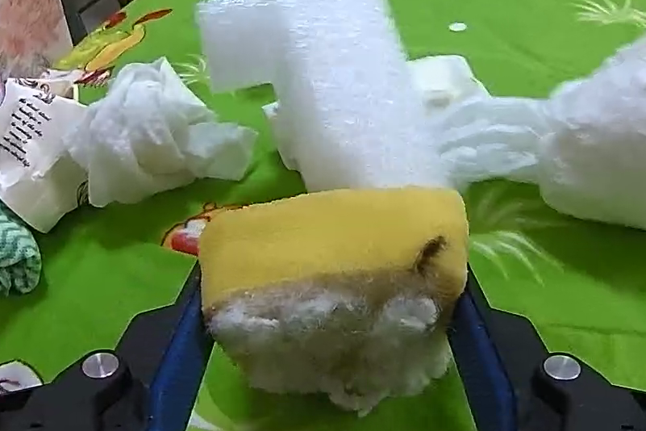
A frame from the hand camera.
Depth to the sponge, please. [cm] Roughly is fine. Answer in JSON.
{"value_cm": 9}
Is the sponge more than 10 cm wide, edge to edge? Answer in JSON.
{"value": false}
